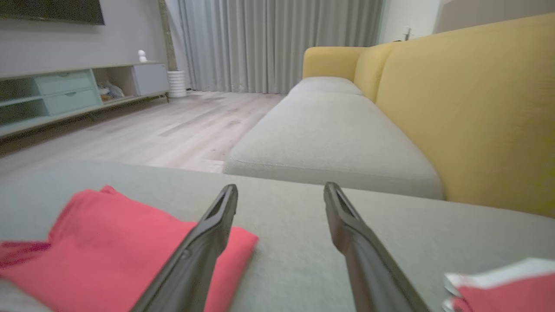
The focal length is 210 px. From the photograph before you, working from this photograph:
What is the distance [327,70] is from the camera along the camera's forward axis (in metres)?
2.48

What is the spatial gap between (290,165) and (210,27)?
3.69 meters

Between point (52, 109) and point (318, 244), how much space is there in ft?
7.46

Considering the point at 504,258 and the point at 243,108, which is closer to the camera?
the point at 504,258

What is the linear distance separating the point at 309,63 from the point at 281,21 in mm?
1101

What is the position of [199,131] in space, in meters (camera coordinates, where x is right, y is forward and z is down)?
(-0.648, 1.771, -0.343)

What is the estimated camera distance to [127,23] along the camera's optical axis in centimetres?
237.9

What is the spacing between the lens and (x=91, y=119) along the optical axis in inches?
80.78

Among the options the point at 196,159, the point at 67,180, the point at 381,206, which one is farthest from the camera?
the point at 196,159

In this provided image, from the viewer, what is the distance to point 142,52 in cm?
247.9

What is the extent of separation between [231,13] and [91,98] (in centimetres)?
235.6

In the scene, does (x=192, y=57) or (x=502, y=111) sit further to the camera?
(x=192, y=57)

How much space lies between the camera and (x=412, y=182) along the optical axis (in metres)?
0.48

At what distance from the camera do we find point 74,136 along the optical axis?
1669 mm

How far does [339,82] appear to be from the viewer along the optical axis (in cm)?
188.8

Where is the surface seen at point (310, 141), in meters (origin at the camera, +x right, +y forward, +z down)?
(0.091, 0.593, -0.089)

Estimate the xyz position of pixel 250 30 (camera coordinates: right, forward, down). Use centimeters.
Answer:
(-41.3, 319.0, -214.8)

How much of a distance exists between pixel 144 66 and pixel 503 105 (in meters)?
2.91

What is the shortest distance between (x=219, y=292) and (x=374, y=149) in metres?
0.51

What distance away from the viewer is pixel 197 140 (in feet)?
5.26

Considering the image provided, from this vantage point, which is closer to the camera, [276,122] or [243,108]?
[276,122]

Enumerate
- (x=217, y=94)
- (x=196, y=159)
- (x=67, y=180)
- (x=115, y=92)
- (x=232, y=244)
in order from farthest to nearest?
(x=217, y=94)
(x=115, y=92)
(x=196, y=159)
(x=67, y=180)
(x=232, y=244)

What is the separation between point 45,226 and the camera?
261 millimetres
